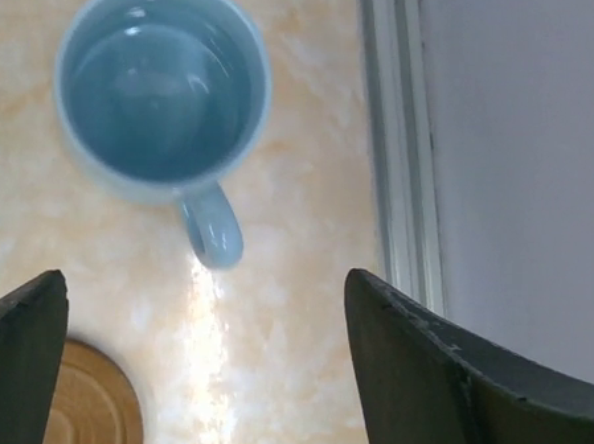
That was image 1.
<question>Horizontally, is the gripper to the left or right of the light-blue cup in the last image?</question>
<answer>right</answer>
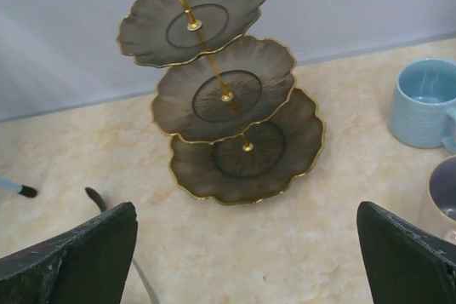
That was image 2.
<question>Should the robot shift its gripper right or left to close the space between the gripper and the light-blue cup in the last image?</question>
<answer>right</answer>
